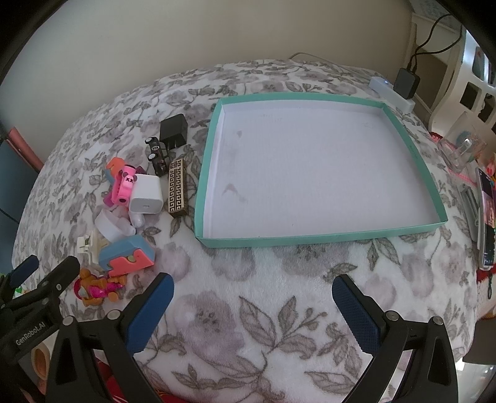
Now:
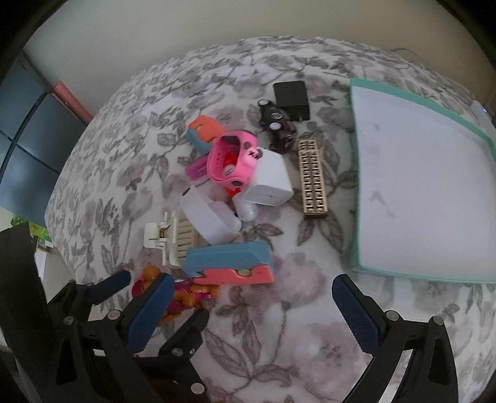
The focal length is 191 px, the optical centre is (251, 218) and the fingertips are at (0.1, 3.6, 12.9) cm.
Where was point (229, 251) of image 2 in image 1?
[119, 244]
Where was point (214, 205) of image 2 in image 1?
[119, 220]
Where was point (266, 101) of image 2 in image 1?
[150, 138]
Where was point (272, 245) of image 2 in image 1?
[154, 240]
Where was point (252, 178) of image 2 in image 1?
[131, 195]
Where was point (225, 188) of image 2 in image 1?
[125, 208]
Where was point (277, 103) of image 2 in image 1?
[159, 137]
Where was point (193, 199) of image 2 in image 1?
[100, 216]
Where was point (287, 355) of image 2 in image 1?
[172, 323]
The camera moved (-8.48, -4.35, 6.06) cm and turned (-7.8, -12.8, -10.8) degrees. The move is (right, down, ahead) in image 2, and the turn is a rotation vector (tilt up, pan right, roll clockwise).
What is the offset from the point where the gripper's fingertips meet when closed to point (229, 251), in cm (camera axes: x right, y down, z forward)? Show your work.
Same point in image 1: (119, 244)
Lens distortion: too large to triangulate
Depth: about 13.2 cm
Right of the camera = (x - centre x) * depth / focal length = (229 - 251) * 13.2 / 191 = -1.5 cm
Down from the camera = (y - centre y) * depth / focal length = (251 - 218) * 13.2 / 191 = 2.3 cm
From the fingertips = (right, down, depth) - fingertips = (-1.5, 2.3, 13.2) - (0.1, 3.6, 12.9) = (-1.6, -1.3, 0.3) cm
Between the fingers? maybe
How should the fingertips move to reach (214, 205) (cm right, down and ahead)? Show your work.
Same point in image 1: (119, 220)
Lens distortion: too large to triangulate
Depth: about 18.2 cm
Right of the camera = (x - centre x) * depth / focal length = (214 - 251) * 18.2 / 191 = -3.5 cm
Down from the camera = (y - centre y) * depth / focal length = (205 - 218) * 18.2 / 191 = -1.2 cm
From the fingertips = (right, down, depth) - fingertips = (-3.5, -1.2, 18.2) - (0.1, 3.6, 12.9) = (-3.6, -4.8, 5.3) cm
Between the fingers? no
